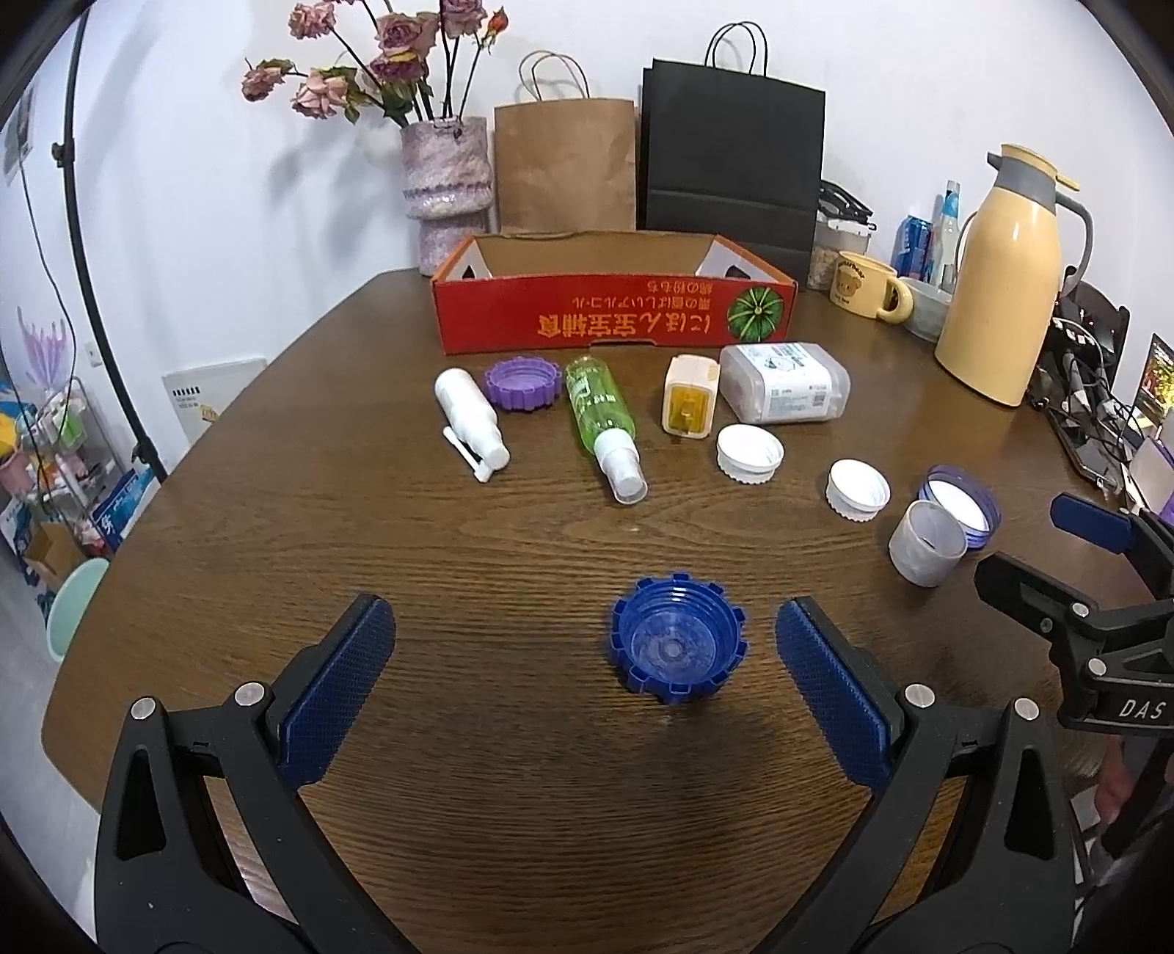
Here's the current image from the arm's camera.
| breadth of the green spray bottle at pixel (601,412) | 3.1 cm |
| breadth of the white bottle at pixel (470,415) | 2.8 cm |
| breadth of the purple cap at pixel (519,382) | 5.2 cm |
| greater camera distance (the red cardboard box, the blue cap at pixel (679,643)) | the red cardboard box |
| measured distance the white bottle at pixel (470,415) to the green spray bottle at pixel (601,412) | 7.8 cm |
